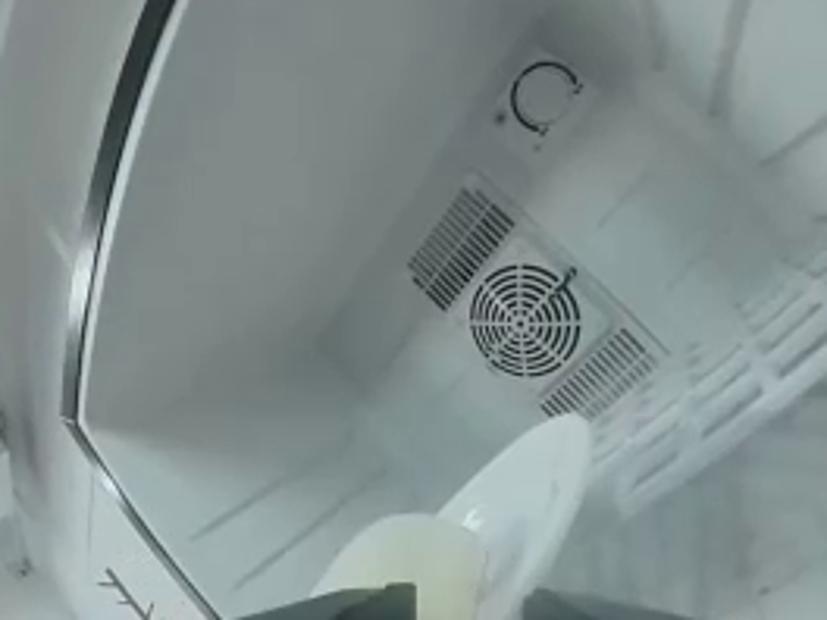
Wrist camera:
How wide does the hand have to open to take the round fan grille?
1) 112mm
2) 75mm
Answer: 2) 75mm
